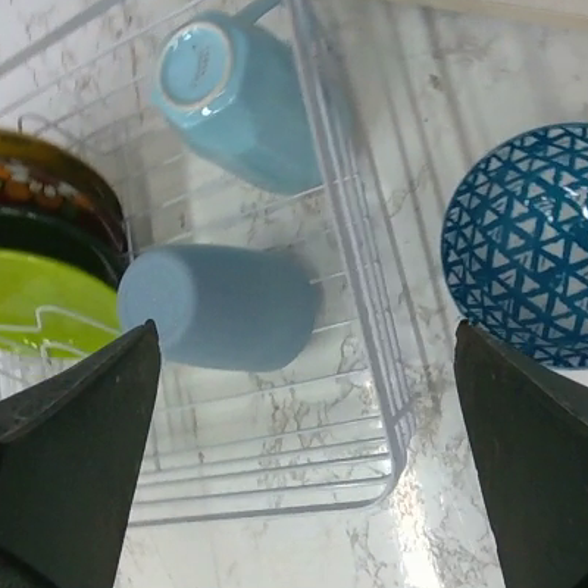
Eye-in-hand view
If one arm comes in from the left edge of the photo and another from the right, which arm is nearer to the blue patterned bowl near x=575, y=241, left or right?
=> right
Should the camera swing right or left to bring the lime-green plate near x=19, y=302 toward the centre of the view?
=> left
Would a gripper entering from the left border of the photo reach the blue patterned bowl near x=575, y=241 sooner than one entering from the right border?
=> no
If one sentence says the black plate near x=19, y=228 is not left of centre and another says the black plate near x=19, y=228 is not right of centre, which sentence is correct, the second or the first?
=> the second
